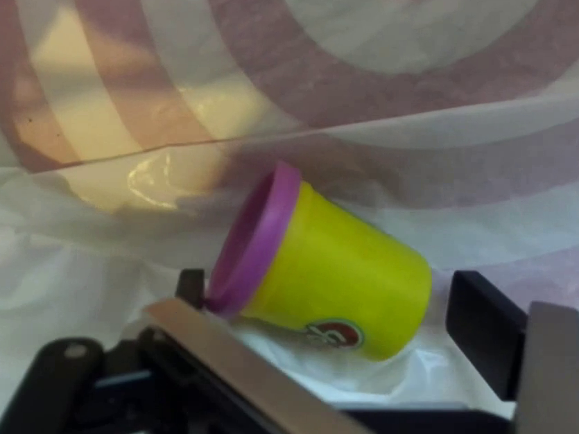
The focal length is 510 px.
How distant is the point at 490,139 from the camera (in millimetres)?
165

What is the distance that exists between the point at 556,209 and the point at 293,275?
0.091 metres

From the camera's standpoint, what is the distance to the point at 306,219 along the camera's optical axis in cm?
13.5

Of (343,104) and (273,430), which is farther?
(343,104)

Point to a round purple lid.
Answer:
(249, 245)

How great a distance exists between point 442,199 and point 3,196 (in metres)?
0.155

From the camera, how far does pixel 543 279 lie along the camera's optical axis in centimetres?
17.6

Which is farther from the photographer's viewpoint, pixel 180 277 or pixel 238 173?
pixel 238 173

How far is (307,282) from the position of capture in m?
0.135

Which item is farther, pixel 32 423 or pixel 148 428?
pixel 148 428

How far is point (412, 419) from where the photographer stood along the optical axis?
92 millimetres

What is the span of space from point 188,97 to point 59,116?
1.88 inches

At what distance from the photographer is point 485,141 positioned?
165 millimetres

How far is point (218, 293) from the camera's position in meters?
0.137

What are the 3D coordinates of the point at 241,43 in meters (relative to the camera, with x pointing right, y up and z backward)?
(-0.015, 0.056, -0.162)

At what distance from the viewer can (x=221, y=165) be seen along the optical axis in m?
0.173

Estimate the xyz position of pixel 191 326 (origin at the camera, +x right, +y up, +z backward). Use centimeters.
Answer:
(-2.1, -2.4, -11.0)

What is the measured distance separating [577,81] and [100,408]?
15.7 centimetres

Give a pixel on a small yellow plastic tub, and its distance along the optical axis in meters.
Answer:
(342, 274), 0.139 meters
